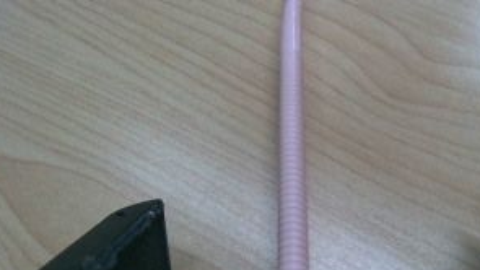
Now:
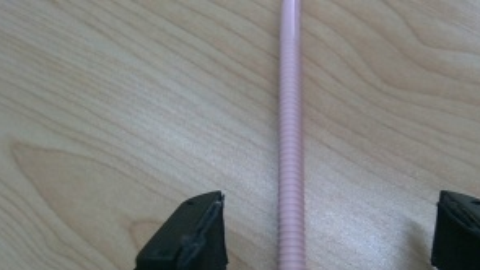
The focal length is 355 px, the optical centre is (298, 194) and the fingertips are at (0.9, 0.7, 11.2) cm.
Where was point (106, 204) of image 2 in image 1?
[85, 219]
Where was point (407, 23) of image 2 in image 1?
[409, 40]
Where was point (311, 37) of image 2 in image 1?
[312, 53]
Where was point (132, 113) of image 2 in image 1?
[122, 124]
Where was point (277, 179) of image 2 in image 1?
[277, 192]
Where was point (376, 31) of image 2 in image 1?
[378, 48]
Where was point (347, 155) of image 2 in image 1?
[353, 167]
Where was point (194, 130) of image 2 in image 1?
[187, 142]
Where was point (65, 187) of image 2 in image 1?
[41, 201]
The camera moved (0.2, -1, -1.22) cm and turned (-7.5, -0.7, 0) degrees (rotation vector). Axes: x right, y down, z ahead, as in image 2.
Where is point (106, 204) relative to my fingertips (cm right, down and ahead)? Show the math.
Same point in image 1: (85, 219)
Lens distortion: small
Corrected for the turn = (85, 219) rotated by (7.5, 0.7, 0) degrees = (91, 172)
Disparity in y = 172 − 204 = -32 px
Pixels from centre = 172 − 194 = -22 px
Depth = (focal length × move down − pixels from centre × move ahead) / disparity = (355 × (-1) − (-22) × (-1.22)) / (-32) = (-355 − 26.84) / (-32) = -381.84 / (-32) = 11.9 cm
Right of the camera = (x − centre x) × depth / focal length = (106 − 298) × 11.9 / 355 = -6.4 cm
Down from the camera = (y − centre y) × depth / focal length = (204 − 194) × 11.9 / 355 = 0.3 cm
From the fingertips = (right, down, depth) − fingertips = (-6.4, 0.3, 11.9) − (0.9, 0.7, 11.2) = (-7.3, -0.4, 0.7) cm
Would the fingertips close on that exact spot? no
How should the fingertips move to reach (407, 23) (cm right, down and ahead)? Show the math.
Same point in image 1: (409, 40)
Lens distortion: small
Corrected for the turn = (409, 40) rotated by (7.5, 0.7, 0) degrees = (422, -20)
Disparity in y = -20 − 23 = -43 px
Pixels from centre = -20 − 194 = -214 px
Depth = (focal length × move down − pixels from centre × move ahead) / disparity = (355 × (-1) − (-214) × (-1.22)) / (-43) = (-355 − 261.08) / (-43) = -616.08 / (-43) = 14.3 cm
Right of the camera = (x − centre x) × depth / focal length = (407 − 298) × 14.3 / 355 = 4.4 cm
Down from the camera = (y − centre y) × depth / focal length = (23 − 194) × 14.3 / 355 = -6.9 cm
From the fingertips = (right, down, depth) − fingertips = (4.4, -6.9, 14.3) − (0.9, 0.7, 11.2) = (3.5, -7.6, 3.1) cm
Would the fingertips close on that exact spot? no
